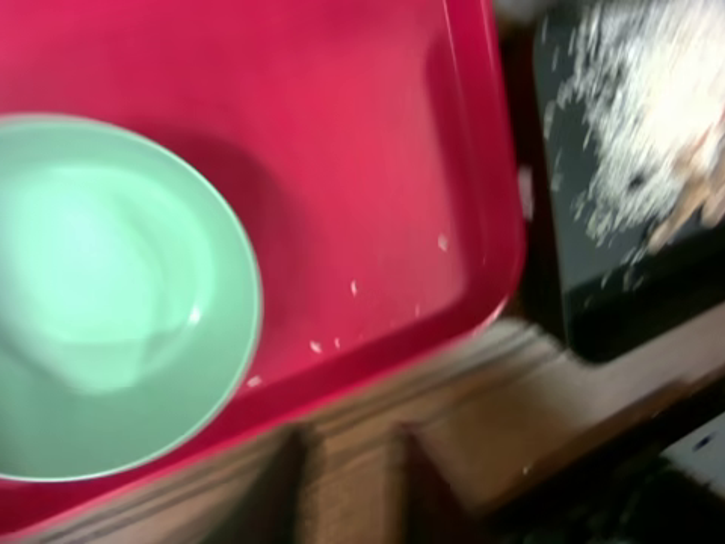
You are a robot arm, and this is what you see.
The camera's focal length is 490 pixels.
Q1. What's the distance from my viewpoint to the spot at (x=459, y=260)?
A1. Around 10.0 in.

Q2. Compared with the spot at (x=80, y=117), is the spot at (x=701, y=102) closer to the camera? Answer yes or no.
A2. No.

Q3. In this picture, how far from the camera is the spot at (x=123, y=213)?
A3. Around 7.4 in.

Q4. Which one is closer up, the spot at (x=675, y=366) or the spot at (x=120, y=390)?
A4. The spot at (x=120, y=390).

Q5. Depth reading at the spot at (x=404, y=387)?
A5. Around 10.4 in.

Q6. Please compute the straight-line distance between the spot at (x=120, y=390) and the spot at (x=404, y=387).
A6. Around 5.5 in.

